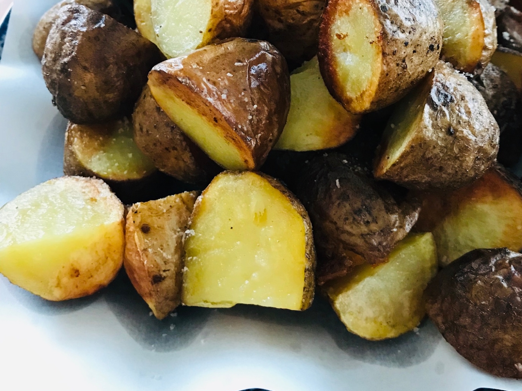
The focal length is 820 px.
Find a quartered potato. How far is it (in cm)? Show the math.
Location: (249, 245)
Endpoints: (225, 171), (267, 305)
Apparent size = sqrt((267 - 225)**2 + (305 - 171)**2) = 140 px
Actual size ~ 4.3 cm
Depth = focal length * actual size / apparent size = 820 * 4.3 / 140 = 25.2 cm
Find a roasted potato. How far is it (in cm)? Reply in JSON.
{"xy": [377, 38], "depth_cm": 23.5}
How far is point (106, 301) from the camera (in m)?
0.271
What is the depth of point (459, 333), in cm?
25.0
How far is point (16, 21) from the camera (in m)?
0.332
